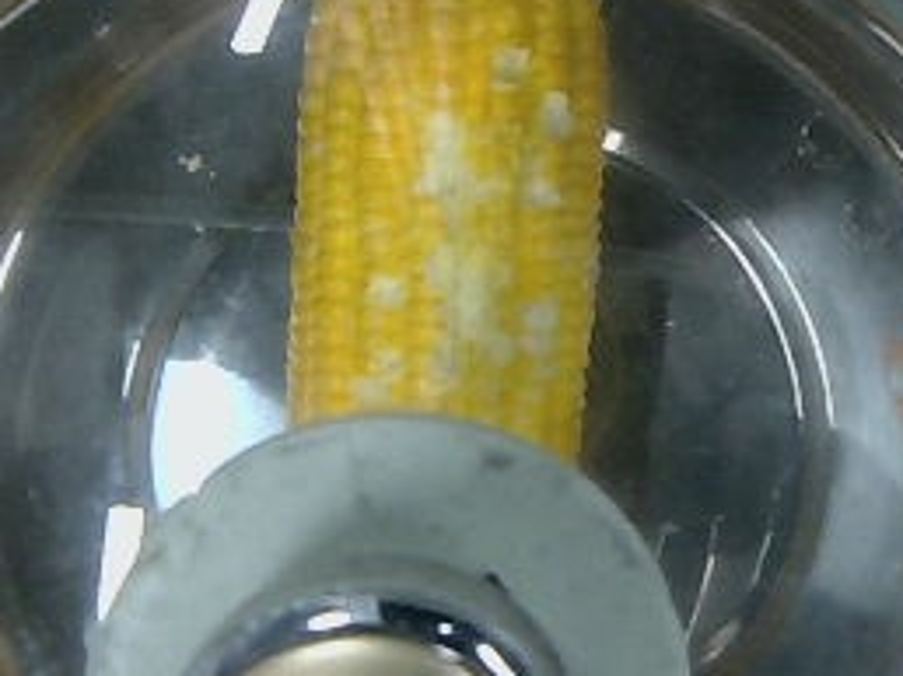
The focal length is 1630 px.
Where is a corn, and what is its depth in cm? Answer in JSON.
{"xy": [456, 57], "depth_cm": 25.4}
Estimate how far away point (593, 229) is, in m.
0.27
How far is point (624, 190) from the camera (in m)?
0.32
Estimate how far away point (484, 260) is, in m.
0.26
